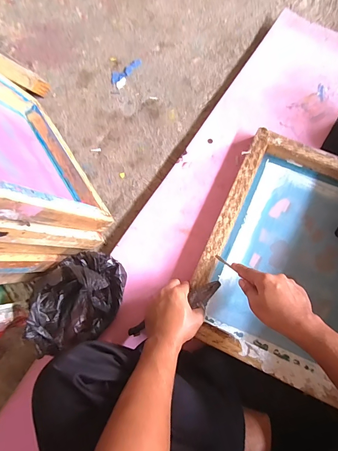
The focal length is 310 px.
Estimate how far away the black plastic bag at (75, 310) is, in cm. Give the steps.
Edges: (76, 253), (76, 345)
True size ≈ 17.4 cm
Apparent size = 345 - 253 = 92 px
Depth = focal length · true size / apparent size = 310 · 17.4 / 92 = 58.6 cm
